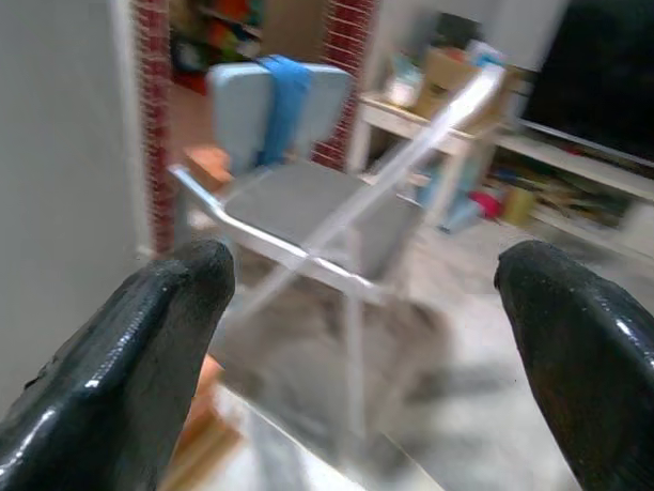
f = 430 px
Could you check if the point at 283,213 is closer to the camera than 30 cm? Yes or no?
no
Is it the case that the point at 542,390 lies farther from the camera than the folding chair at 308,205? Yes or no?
no
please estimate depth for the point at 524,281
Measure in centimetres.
8.9 cm
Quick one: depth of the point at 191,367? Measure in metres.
0.082 m
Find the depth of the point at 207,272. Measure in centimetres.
8.7 cm
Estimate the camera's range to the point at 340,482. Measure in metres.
0.831 m
